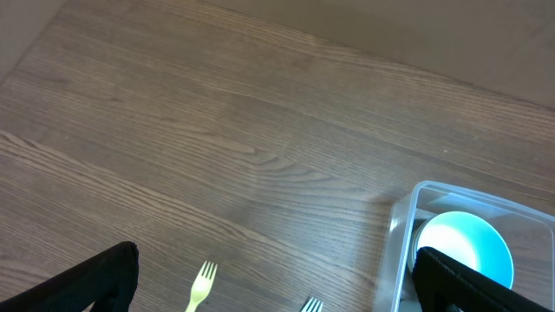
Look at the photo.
Determine whether the spot at (x=539, y=77) is positioned at a distance of less than 90 centimeters from the camera. Write 1 for yes and 0 for no. Answer: 1
the depth at the spot at (x=420, y=151)? [cm] Number only. Answer: 46.9
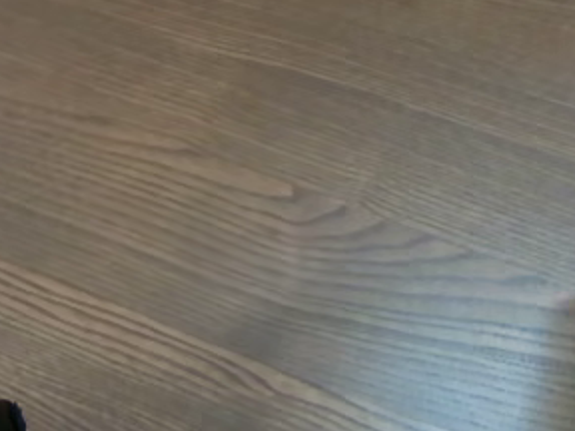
Determine whether the spot at (x=4, y=80) is positioned at a distance of less than 28 centimeters from the camera. Write 1 for yes and 0 for no. Answer: 0
the depth at the spot at (x=208, y=386)? [cm] Number only. Answer: 43.1
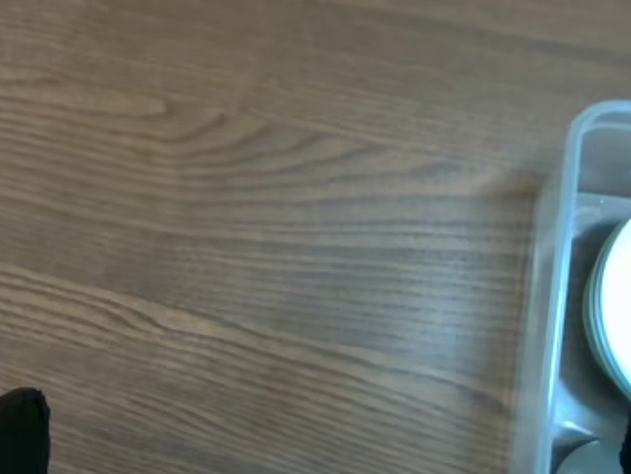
Determine whether the spot at (x=154, y=391) is positioned at a distance of less than 15 centimeters from the camera. Write 1 for yes and 0 for no. Answer: 0
the depth at the spot at (x=604, y=460)? [cm] Number only. Answer: 27.5
